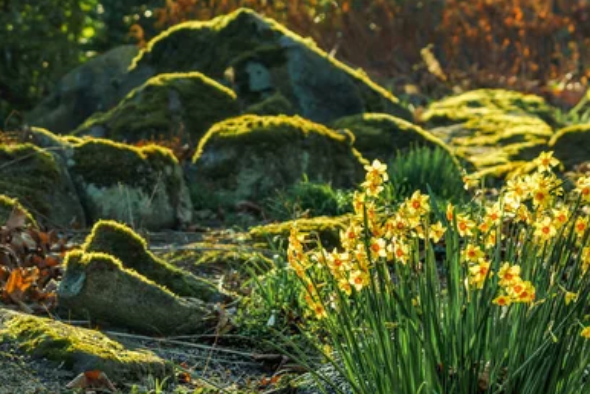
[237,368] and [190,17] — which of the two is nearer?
[237,368]

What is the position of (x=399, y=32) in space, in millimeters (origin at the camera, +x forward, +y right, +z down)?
(14992, 1318, -2071)

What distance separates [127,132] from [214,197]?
1305 mm

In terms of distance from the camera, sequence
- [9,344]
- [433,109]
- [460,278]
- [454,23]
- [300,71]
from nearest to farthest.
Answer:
[460,278], [9,344], [300,71], [433,109], [454,23]

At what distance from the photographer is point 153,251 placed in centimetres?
616

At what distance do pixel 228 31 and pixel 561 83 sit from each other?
5.79 m

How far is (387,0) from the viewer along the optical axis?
15.8 meters

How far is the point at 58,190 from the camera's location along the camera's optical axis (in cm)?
668

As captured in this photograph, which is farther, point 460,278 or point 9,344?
point 9,344

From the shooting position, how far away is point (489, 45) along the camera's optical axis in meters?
14.9

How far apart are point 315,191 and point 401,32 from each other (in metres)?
8.14

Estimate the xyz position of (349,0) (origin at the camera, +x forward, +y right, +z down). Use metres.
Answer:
(14.50, 0.66, -2.40)

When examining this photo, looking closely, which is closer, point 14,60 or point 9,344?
point 9,344

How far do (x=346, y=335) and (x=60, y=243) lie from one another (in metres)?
2.90

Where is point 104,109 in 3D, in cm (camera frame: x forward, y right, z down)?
(1051, -170, -78)

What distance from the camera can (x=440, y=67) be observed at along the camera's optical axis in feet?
47.7

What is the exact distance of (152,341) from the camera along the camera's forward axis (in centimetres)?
469

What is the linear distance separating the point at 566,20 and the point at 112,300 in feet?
38.8

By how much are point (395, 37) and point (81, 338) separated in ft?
36.8

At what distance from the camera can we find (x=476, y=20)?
51.5 ft

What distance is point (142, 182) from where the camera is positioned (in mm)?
6902

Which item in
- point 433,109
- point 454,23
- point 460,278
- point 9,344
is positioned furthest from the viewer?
point 454,23

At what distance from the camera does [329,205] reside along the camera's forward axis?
7163 millimetres
